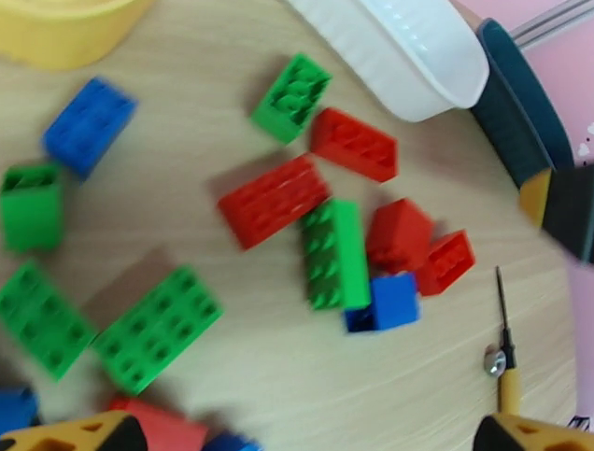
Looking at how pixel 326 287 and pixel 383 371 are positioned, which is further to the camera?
pixel 383 371

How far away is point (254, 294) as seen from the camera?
220 mm

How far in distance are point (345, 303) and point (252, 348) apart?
57 millimetres

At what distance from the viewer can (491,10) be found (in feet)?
1.827

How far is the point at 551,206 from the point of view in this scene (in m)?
0.190

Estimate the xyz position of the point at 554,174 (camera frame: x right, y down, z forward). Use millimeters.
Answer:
(147, -32, 187)

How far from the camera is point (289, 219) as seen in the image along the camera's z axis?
22.3cm

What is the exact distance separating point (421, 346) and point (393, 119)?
0.637ft

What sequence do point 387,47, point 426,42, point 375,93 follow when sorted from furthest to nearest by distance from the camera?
1. point 426,42
2. point 375,93
3. point 387,47

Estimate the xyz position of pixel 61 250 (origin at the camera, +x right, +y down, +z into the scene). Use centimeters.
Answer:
(-11.8, 1.1, 16.8)

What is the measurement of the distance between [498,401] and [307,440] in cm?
22.8

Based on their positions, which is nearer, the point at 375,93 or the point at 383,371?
the point at 383,371

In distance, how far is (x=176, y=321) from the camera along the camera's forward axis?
0.567 ft

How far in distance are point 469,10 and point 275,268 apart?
0.608 m

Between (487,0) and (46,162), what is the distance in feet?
2.252

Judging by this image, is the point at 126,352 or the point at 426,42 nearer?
the point at 126,352

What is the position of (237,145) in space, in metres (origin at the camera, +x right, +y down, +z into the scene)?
(-0.037, -0.050, 0.239)

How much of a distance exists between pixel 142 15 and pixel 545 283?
533 mm

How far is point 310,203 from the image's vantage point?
9.15 inches

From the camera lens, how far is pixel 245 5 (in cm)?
27.5

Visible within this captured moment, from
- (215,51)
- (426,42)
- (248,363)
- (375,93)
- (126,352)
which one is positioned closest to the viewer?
(126,352)

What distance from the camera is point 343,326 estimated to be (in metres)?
0.246

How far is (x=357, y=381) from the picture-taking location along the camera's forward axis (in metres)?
0.241
